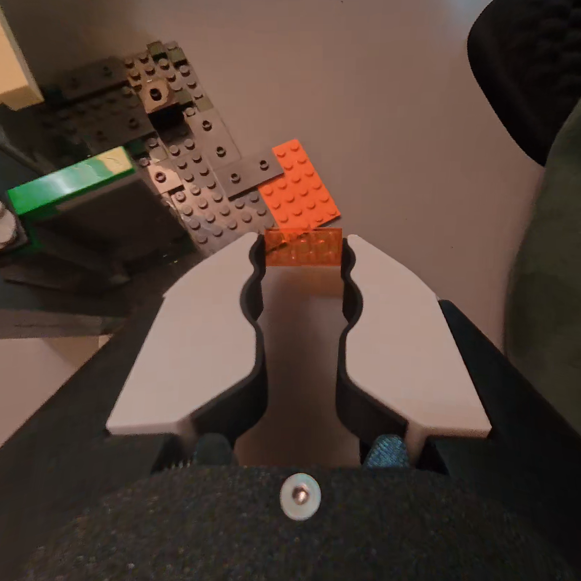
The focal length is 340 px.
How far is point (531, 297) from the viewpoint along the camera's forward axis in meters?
0.161

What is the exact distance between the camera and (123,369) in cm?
7.6

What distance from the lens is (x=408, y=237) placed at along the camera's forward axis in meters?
0.176

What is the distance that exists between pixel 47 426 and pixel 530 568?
3.05 inches

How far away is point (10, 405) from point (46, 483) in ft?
0.422

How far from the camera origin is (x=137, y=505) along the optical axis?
0.169 ft

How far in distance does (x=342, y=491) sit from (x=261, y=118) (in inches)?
7.07

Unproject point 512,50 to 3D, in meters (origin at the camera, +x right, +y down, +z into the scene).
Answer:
(0.127, -0.137, 0.175)

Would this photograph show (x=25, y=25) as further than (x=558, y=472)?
Yes

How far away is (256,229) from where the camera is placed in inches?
6.69

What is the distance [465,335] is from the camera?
82 millimetres

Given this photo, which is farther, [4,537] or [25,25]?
[25,25]

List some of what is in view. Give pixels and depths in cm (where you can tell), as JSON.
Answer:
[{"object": "transparent orange plate", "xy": [303, 247]}, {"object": "dark grey baseplate", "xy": [199, 191], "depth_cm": 17.2}, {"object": "black chair", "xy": [558, 55], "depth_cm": 17.3}]

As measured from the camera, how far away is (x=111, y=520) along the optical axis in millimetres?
50

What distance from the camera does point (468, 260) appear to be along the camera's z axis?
0.177 metres

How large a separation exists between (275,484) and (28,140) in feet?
0.551

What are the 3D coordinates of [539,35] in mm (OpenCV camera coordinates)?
(143, -147, 174)
